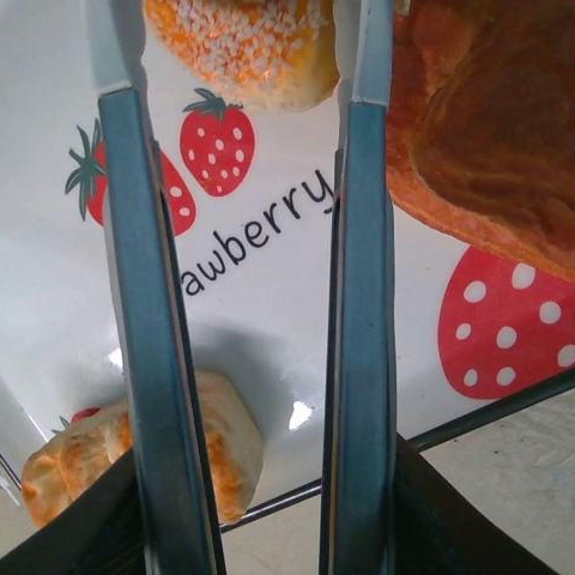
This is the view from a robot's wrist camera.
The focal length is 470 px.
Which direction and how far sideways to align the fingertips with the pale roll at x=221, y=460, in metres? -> For the pale roll at x=221, y=460: 0.02 m left.
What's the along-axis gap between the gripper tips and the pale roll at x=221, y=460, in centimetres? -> Something like 6 cm.
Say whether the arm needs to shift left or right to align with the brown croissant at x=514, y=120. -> Right, judging by the image.
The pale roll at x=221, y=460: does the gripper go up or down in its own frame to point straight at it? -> Go down.
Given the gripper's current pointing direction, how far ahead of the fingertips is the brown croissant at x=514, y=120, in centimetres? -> Close to 5 cm.
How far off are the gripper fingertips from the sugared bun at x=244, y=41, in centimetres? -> Around 10 cm to the sugared bun at x=244, y=41.
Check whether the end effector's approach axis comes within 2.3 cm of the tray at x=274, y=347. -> No.
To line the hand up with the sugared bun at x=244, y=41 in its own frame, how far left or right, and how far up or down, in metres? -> It's 0.01 m left and 0.07 m up.
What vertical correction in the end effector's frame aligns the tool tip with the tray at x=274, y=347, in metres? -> It's 0.04 m down.
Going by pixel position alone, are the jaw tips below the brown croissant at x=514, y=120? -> Yes.
